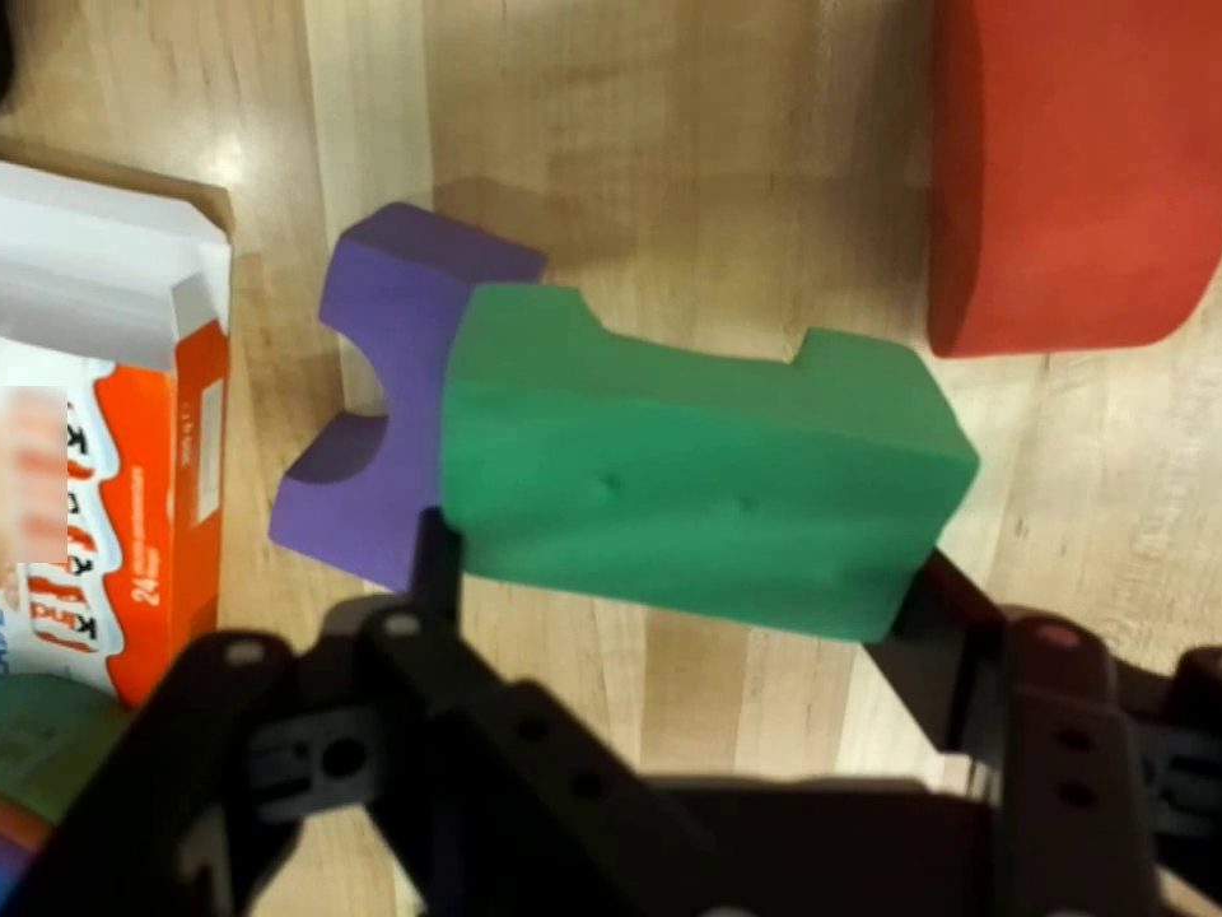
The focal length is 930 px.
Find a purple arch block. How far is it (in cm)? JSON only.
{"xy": [396, 368], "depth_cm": 19.0}
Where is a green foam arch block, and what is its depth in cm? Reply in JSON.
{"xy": [700, 484], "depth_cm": 13.5}
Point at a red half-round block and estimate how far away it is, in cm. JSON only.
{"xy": [1090, 177], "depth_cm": 14.7}
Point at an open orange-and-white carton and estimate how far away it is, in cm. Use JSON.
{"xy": [178, 473], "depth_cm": 22.9}
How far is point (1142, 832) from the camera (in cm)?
8.0
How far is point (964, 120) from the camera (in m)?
0.160
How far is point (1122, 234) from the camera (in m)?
0.151
